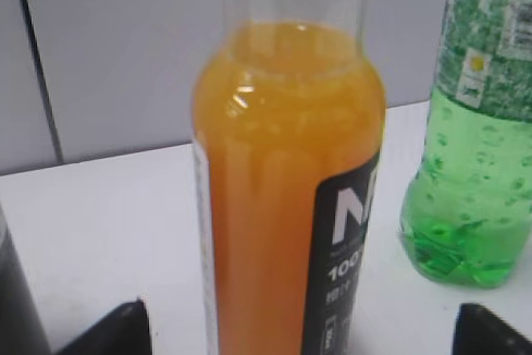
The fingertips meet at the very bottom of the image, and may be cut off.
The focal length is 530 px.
**Question:** gripper has to go right for the bottle at (529,20)? Answer yes or no.
**Answer:** Yes.

**Question:** Compute the up-down displacement of the bottle at (529,20) from the gripper's pointing axis in the gripper's own frame.
**Answer:** Up 6.6 cm.

**Question:** Robot, how far forward along the gripper's pointing direction is the bottle at (529,20) from your fingertips?
**Answer:** About 9.4 cm.

